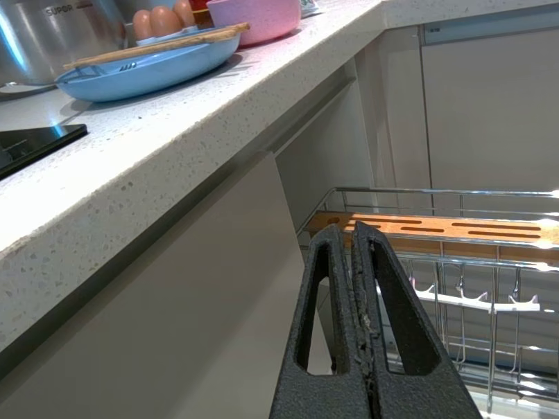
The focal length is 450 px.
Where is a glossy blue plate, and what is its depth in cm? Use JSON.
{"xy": [132, 77], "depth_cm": 40.6}
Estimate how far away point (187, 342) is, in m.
0.363
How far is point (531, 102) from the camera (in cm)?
66.1
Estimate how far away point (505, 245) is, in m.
0.581
